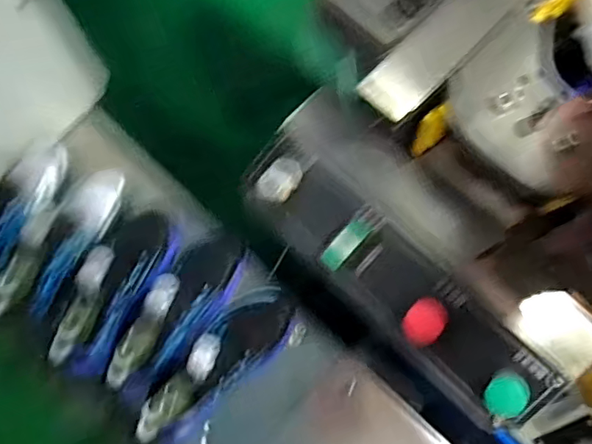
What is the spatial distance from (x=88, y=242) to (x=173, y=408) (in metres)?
0.25

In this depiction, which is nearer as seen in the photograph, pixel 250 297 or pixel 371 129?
pixel 371 129

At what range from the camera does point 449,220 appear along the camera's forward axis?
0.60 meters

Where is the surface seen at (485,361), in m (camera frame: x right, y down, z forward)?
(0.208, 0.152, 0.572)

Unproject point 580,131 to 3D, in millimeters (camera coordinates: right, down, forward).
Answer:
(274, -87, 500)

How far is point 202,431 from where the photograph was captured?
27.34 inches

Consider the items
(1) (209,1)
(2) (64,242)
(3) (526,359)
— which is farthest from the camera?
(1) (209,1)

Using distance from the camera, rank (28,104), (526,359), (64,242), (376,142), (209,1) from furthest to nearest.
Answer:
1. (209,1)
2. (28,104)
3. (64,242)
4. (376,142)
5. (526,359)

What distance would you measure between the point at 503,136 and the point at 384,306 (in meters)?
0.23

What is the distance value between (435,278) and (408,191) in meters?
0.10

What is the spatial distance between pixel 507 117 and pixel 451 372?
28.4 centimetres

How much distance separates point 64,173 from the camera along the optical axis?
761 mm

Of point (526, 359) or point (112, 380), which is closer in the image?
point (526, 359)

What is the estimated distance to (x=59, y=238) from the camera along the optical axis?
67.3 cm

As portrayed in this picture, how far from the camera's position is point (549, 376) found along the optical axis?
550 millimetres

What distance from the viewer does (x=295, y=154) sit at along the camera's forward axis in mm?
619

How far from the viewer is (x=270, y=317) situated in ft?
2.29

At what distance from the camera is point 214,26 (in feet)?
4.74

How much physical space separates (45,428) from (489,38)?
2.590 feet

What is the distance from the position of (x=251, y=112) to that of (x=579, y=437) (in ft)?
3.74

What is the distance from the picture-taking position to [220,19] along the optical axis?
4.701 ft

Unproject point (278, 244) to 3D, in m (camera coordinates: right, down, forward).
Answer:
(-0.021, 0.027, 0.639)

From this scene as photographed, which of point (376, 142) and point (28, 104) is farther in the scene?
point (28, 104)
